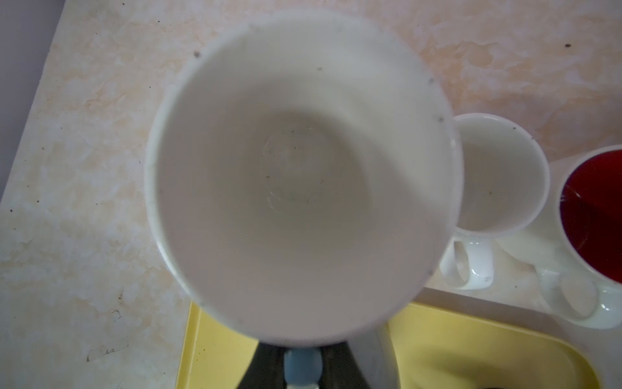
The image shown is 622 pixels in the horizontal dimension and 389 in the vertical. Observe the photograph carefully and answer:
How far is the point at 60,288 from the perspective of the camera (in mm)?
314

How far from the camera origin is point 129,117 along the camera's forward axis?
33.2cm

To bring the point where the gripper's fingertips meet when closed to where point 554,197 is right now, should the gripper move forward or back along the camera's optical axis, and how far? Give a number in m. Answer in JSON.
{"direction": "forward", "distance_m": 0.046}

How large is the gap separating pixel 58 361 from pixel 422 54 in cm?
60.0

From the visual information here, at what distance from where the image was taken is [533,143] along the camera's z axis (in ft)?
0.470

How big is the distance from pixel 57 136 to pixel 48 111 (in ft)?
0.172

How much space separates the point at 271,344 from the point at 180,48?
40.0cm

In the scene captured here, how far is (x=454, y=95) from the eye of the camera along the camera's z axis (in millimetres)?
239

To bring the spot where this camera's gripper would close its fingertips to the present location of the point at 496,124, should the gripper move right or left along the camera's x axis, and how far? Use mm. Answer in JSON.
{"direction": "right", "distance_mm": 132}

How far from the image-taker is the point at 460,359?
0.204 metres

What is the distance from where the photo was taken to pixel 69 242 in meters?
0.322

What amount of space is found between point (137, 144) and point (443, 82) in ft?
1.355

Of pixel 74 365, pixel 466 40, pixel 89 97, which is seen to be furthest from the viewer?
pixel 89 97

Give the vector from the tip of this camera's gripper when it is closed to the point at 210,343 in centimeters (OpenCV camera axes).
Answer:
(-11.0, 12.1, 16.1)

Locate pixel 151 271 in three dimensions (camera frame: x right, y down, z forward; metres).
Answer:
(-0.202, 0.104, 0.289)

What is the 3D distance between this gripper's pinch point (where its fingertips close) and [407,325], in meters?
0.178

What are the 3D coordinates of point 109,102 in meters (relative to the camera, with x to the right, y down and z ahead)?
(-0.306, -0.124, 0.344)

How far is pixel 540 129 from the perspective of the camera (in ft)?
0.713

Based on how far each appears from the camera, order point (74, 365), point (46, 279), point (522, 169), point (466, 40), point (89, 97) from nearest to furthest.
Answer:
point (522, 169), point (466, 40), point (74, 365), point (46, 279), point (89, 97)

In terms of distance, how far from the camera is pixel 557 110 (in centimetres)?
21.7

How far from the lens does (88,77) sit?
14.21 inches

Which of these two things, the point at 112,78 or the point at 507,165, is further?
the point at 112,78

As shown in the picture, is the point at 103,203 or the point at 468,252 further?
the point at 103,203

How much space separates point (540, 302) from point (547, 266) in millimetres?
50

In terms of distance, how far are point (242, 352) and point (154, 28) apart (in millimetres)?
455

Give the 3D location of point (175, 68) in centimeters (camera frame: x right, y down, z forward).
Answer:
(-19.1, -16.5, 32.6)

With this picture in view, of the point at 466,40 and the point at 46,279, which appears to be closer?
the point at 466,40
